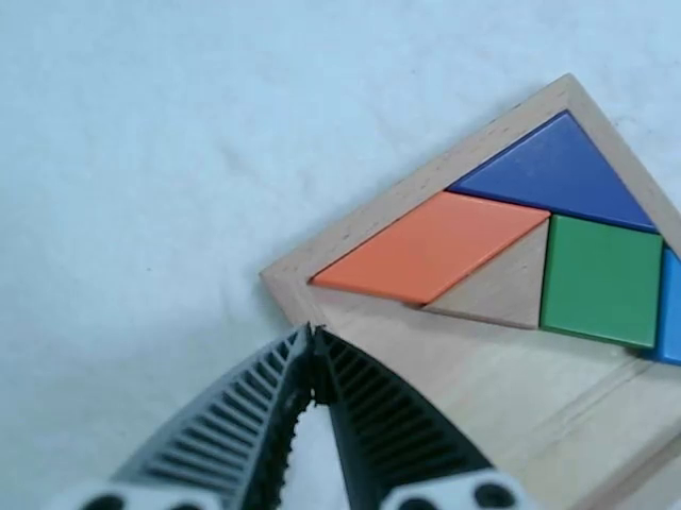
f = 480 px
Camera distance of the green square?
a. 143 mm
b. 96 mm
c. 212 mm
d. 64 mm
a
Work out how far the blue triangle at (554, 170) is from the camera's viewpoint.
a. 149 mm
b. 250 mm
a
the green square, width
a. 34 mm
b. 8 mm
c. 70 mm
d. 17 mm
a
